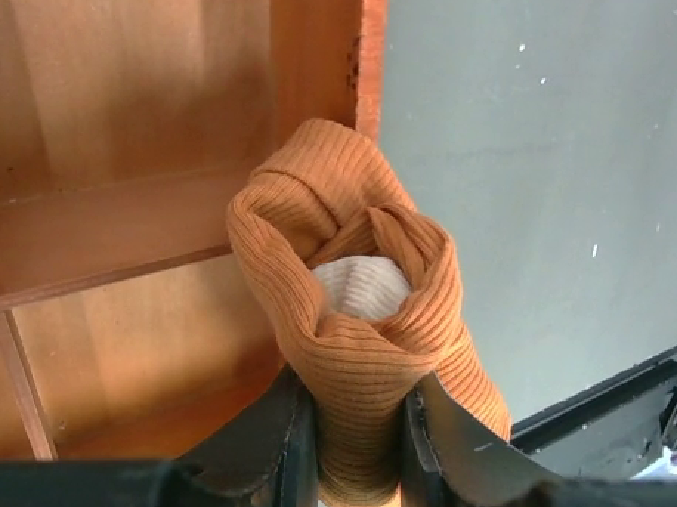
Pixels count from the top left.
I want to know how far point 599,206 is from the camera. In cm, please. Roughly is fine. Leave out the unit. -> 30
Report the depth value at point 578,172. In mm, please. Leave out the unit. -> 279
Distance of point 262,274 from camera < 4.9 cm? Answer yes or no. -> No
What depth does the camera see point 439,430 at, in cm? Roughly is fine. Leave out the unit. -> 9
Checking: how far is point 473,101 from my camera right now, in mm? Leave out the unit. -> 223
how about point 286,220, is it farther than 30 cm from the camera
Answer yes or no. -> No
